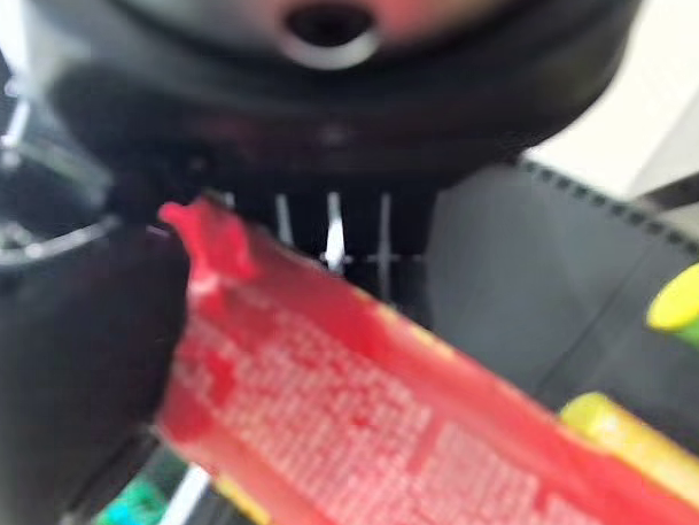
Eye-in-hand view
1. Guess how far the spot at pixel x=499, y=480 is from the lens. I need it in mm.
76
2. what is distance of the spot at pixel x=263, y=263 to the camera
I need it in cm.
8.6
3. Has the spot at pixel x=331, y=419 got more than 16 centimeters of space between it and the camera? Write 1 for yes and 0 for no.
0
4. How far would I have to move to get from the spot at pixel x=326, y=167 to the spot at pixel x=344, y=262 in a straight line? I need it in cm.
5.5
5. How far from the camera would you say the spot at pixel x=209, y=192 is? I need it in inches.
3.3
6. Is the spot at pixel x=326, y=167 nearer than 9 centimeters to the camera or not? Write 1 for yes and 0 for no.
1
